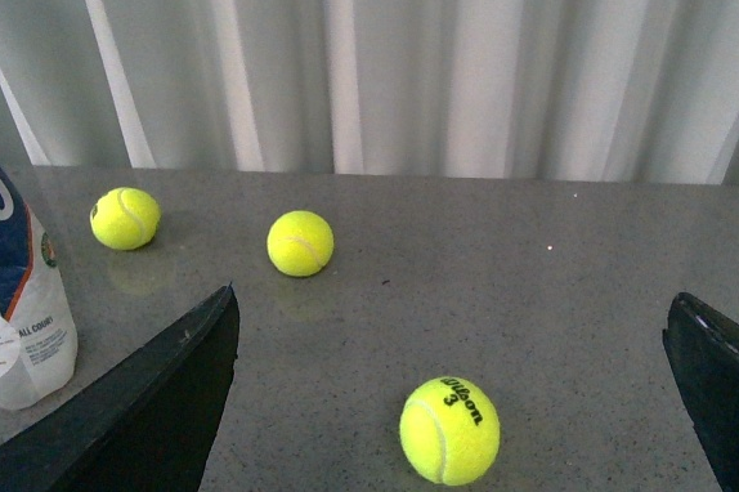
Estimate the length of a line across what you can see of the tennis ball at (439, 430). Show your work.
Real size: about 6.5 cm
Edges: (399, 430), (498, 430)
Size in the image = 498 - 399 = 99 px
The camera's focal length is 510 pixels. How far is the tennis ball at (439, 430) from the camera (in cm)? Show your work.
Distance from the camera = focal length * real size / size in the image = 510 * 6.5 / 99 = 33.5 cm
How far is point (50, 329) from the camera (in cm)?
37.7
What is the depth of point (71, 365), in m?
0.42
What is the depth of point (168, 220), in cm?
62.1
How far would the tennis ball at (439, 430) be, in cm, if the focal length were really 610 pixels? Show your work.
Distance from the camera = focal length * real size / size in the image = 610 * 6.5 / 99 = 40.1 cm
